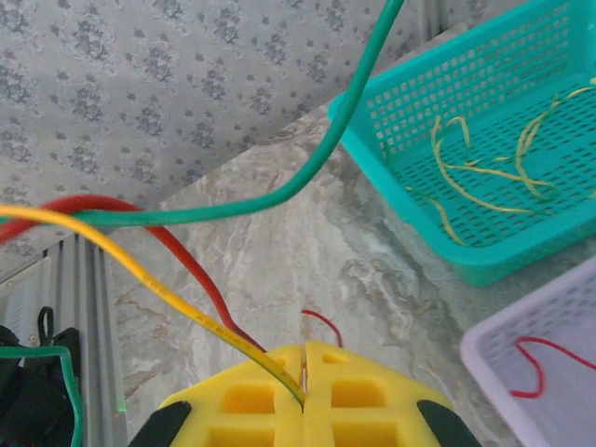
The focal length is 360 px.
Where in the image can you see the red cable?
(176, 248)

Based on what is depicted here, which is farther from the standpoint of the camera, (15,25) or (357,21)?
(357,21)

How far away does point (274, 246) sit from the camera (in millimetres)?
441

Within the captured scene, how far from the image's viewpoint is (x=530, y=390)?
261 mm

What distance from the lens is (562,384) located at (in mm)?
257

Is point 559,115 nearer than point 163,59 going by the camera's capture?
Yes

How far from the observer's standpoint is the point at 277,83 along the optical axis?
62.0cm

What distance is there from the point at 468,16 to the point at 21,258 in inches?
33.70

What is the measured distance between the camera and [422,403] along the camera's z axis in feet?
0.206

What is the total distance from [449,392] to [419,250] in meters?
0.137

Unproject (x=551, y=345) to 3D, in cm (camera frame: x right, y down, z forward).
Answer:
(18.3, 8.8, 26.0)

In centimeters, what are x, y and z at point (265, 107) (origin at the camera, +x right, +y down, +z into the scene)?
(-5.8, -20.4, 63.5)

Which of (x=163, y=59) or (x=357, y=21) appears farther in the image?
(x=357, y=21)

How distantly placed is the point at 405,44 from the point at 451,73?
0.322 meters

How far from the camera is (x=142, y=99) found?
1.776ft

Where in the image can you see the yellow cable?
(164,292)

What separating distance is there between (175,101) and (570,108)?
1.742 feet

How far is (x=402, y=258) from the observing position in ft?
1.219

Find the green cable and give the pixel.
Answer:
[278, 195]

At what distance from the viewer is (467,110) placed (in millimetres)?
440
